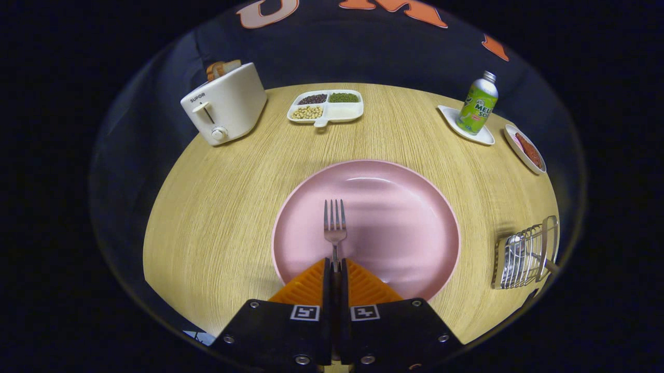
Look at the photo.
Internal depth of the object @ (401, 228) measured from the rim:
23 millimetres
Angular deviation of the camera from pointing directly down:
30 deg
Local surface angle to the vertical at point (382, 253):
89 deg
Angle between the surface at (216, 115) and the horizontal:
89 deg
